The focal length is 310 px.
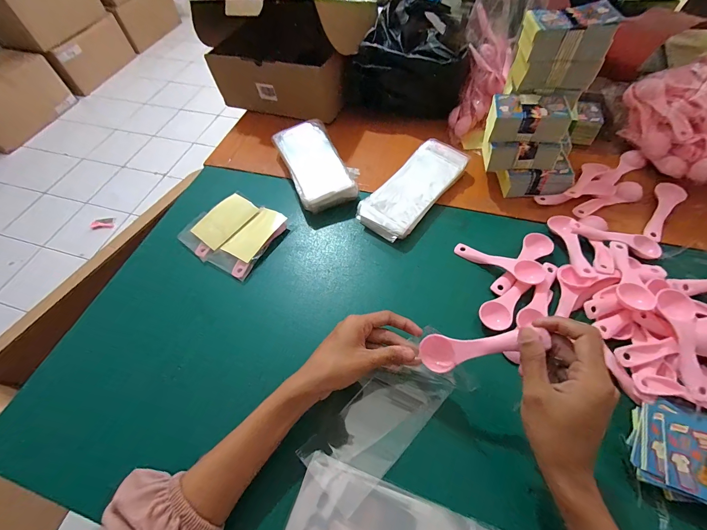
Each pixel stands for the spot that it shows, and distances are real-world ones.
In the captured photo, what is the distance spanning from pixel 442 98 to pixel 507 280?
365 millimetres

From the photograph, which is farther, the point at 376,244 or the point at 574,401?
the point at 376,244

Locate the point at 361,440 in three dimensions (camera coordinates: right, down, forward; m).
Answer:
(0.009, 0.176, 0.313)

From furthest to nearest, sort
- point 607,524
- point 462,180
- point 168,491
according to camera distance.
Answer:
point 462,180 → point 168,491 → point 607,524

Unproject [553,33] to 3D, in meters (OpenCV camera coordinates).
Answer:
(0.245, -0.284, 0.381)

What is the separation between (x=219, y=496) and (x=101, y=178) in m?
2.134

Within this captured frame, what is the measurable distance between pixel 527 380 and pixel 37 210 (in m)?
2.331

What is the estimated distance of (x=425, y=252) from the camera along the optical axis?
1.465 ft

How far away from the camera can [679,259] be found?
16.44 inches

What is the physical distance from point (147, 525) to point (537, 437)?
301mm

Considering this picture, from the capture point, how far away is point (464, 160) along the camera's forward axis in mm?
486

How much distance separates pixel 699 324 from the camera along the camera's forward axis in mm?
333

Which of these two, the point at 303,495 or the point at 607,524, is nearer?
the point at 607,524

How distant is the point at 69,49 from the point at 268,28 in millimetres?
2285

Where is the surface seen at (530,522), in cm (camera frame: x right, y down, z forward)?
(15.7, 22.9, 27.8)

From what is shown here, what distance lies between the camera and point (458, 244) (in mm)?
439

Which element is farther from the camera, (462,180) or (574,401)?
(462,180)

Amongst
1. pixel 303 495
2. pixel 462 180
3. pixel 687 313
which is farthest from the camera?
pixel 462 180

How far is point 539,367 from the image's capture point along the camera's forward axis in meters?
0.245

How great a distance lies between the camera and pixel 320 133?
0.534 m

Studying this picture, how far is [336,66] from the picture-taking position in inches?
21.50

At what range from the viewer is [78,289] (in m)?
0.611

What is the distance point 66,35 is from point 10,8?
0.344 metres
